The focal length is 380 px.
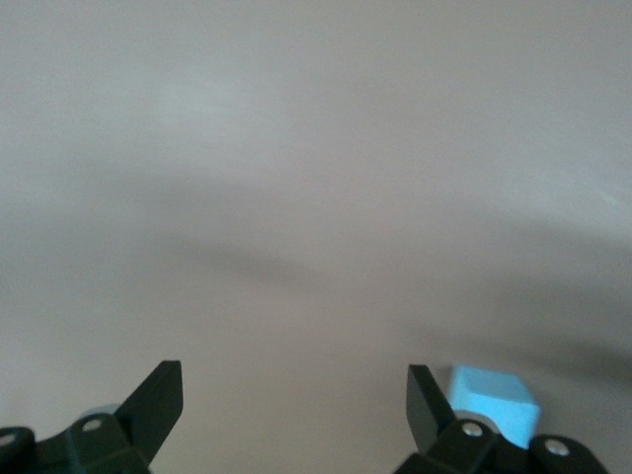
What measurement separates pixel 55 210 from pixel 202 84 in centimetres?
25.0

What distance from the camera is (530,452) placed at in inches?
3.88

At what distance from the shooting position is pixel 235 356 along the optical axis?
0.45 meters

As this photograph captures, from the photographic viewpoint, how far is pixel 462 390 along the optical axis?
36.2 cm

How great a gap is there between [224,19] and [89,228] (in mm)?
294

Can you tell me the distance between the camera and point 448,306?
1.294ft

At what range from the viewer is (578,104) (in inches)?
13.75

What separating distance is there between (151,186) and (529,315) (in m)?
0.43

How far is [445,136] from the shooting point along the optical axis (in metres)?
0.38

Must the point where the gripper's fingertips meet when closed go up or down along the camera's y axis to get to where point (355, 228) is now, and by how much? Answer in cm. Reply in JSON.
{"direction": "up", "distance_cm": 7.6}

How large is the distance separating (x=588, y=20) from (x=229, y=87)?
13.69 inches

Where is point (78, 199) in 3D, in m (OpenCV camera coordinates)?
(-0.296, -0.051, 0.468)

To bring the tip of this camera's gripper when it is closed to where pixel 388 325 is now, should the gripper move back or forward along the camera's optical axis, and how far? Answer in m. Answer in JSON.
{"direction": "forward", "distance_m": 0.245}

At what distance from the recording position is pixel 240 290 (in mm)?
439

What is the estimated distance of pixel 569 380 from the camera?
1.234 feet

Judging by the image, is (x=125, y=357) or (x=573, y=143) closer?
(x=573, y=143)

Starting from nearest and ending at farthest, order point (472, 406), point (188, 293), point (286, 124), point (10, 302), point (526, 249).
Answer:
point (472, 406) < point (526, 249) < point (286, 124) < point (188, 293) < point (10, 302)

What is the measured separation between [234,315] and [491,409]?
0.917 feet

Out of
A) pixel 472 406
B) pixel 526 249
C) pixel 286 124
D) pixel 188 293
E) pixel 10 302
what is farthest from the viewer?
pixel 10 302

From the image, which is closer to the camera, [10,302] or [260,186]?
[260,186]

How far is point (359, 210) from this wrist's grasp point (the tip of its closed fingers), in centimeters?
26.1

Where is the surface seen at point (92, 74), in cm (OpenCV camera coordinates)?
(-26.6, -19.6, 44.5)

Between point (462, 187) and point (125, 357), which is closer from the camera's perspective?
point (462, 187)

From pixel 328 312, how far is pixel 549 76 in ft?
1.04

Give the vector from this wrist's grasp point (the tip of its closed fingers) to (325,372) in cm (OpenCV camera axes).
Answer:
(1.7, 8.5, 26.5)

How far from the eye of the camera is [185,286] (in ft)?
1.48

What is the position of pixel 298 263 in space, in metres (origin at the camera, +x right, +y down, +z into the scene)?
(-0.022, 0.024, 0.421)
